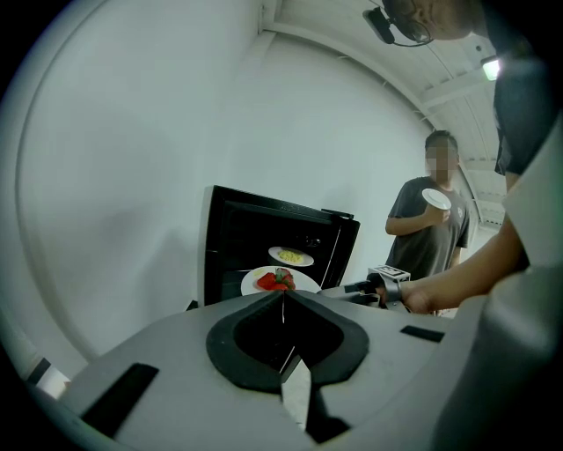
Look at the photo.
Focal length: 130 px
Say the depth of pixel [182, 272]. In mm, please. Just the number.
798
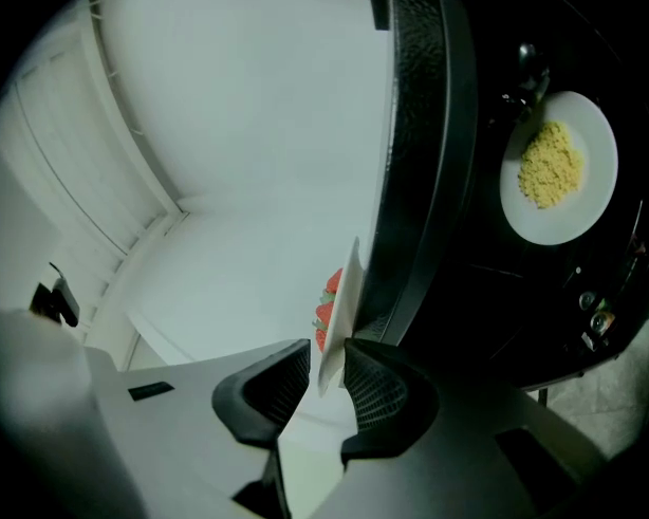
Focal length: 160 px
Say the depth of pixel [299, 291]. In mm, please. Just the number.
682
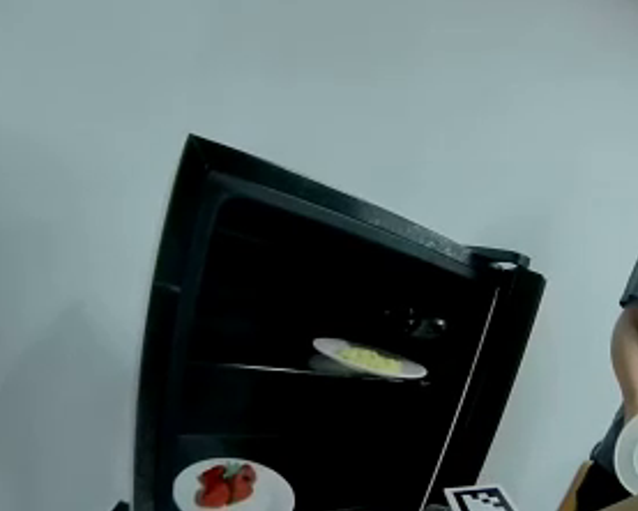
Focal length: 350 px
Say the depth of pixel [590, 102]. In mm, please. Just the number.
1050
